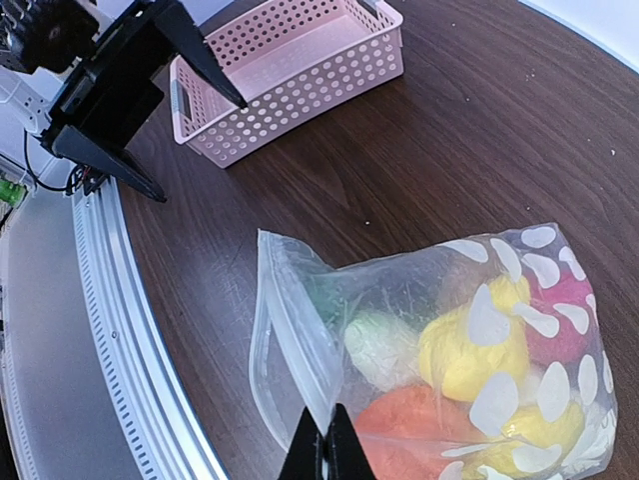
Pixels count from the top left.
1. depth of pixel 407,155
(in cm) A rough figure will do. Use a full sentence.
From where the picture was taken, pixel 407,155 is about 35 centimetres away.
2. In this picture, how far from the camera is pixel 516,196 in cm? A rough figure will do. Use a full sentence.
The depth of pixel 516,196 is 29 centimetres.
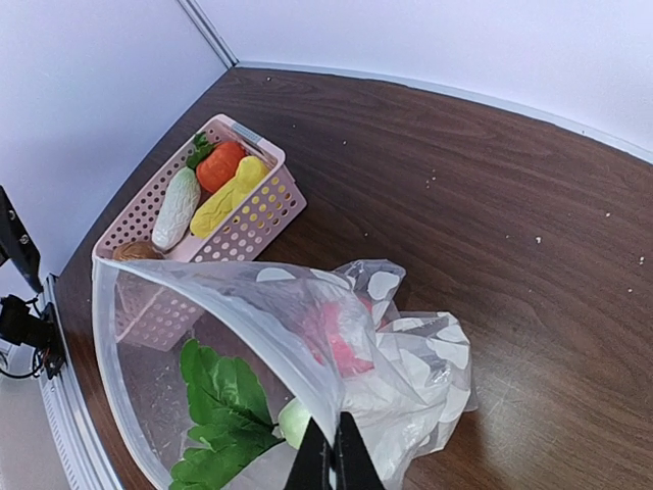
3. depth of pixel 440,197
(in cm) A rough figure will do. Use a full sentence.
From where the picture was taken, pixel 440,197 is about 36 centimetres away.
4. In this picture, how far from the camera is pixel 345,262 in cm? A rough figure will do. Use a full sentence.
The depth of pixel 345,262 is 37 centimetres.
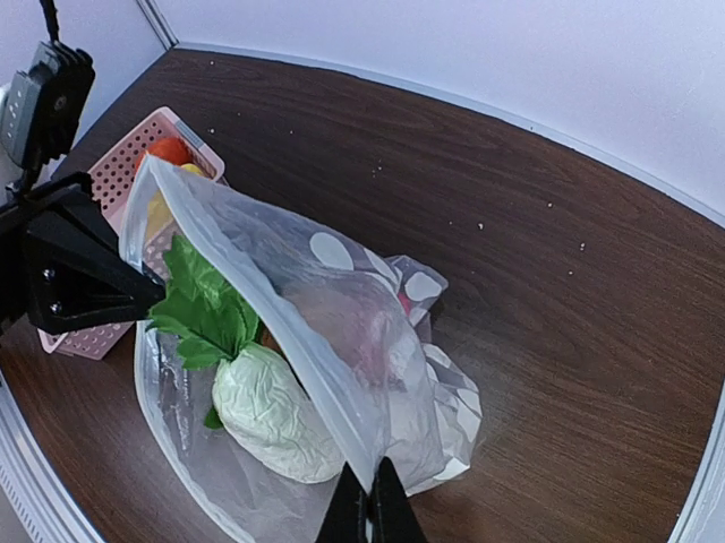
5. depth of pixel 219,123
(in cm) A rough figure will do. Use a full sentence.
From where the picture was taken, pixel 219,123 is about 53 centimetres away.
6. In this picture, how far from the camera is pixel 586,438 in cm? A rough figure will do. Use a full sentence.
The depth of pixel 586,438 is 29 centimetres.
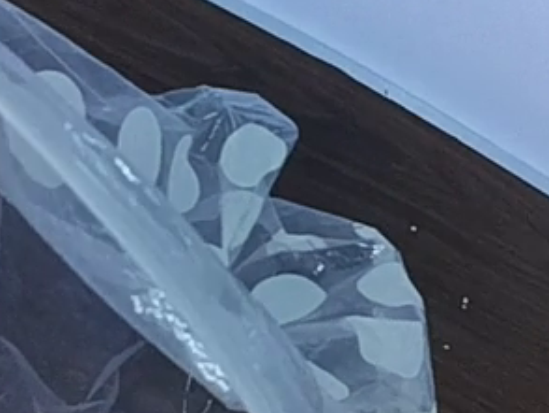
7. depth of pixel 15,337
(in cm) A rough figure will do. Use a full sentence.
From where the picture was taken, pixel 15,337 is about 31 centimetres away.
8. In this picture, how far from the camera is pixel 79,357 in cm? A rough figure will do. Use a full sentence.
The depth of pixel 79,357 is 31 centimetres.
